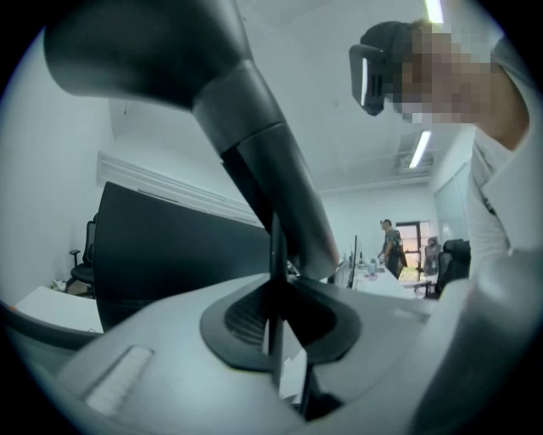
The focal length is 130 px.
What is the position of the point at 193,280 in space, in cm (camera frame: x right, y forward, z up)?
(-19.9, 27.0, -16.6)

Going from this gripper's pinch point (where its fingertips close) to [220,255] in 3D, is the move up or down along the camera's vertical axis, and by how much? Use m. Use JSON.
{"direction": "down", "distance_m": 0.060}

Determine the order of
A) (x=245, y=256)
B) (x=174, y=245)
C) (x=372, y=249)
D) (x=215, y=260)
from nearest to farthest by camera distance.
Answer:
(x=174, y=245) → (x=215, y=260) → (x=245, y=256) → (x=372, y=249)

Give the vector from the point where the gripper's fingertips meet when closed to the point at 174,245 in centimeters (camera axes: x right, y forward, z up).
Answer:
(-22.6, 12.8, -1.4)

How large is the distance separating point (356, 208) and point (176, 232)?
177.82 inches

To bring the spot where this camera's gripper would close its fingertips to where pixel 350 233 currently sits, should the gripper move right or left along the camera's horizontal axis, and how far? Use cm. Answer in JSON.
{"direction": "right", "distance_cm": 244.3}

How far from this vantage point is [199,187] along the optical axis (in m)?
2.475

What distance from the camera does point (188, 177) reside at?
8.982 ft

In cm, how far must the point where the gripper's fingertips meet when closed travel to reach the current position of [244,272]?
34.9

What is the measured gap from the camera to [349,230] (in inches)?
145.49

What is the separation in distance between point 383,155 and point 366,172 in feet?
2.722

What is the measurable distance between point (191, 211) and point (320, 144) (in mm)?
3483

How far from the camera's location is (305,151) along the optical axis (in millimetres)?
3202

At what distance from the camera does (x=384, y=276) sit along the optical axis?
133.6 cm

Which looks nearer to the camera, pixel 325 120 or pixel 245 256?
pixel 245 256

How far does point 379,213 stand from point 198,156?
5424mm

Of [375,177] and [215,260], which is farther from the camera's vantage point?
[375,177]

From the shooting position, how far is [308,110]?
2.080 meters

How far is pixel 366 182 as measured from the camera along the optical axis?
3.586m

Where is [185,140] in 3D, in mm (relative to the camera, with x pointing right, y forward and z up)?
(-2209, 2581, 1874)

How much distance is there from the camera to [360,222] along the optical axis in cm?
354.8

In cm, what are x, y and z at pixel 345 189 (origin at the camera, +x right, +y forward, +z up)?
(245.4, 393.5, 84.4)

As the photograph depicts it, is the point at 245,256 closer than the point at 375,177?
Yes

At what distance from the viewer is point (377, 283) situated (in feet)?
3.771

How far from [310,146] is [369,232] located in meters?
3.033

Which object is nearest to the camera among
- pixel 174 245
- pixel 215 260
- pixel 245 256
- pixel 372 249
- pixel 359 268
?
pixel 174 245

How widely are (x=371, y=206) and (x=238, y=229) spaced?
441.6 cm
